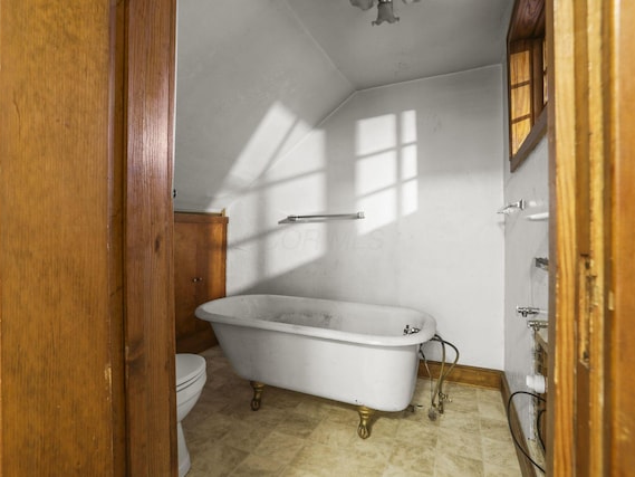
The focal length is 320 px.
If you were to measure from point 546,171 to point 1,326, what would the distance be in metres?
1.39

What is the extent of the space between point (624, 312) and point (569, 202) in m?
0.10

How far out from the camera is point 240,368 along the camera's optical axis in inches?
77.2

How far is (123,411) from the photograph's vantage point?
501 mm

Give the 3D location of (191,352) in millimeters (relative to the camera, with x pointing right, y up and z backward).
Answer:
(-1037, -935, -2615)

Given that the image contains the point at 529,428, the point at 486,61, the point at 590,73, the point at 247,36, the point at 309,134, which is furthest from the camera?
the point at 309,134

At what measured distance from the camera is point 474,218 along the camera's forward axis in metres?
2.28

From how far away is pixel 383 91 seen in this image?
2552mm

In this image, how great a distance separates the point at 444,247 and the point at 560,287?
7.09 ft

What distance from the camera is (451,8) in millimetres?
1717

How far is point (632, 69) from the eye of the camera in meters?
0.25

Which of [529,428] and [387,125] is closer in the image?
[529,428]

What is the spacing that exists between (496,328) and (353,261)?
1106mm

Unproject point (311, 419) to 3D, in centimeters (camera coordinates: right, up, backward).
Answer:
(-3, -104, -184)

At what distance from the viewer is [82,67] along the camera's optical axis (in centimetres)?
43

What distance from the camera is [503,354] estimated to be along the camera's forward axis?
219 centimetres

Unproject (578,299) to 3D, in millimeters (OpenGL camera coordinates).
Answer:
(236, -56, -294)

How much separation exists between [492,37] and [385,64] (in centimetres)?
66

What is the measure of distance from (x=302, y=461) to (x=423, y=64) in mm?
2522

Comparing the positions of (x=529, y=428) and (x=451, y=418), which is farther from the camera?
(x=451, y=418)

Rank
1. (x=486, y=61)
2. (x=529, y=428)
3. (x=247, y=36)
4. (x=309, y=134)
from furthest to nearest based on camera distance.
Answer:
(x=309, y=134) → (x=486, y=61) → (x=247, y=36) → (x=529, y=428)

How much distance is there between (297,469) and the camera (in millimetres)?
1439

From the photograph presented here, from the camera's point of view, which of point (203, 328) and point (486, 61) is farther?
point (203, 328)
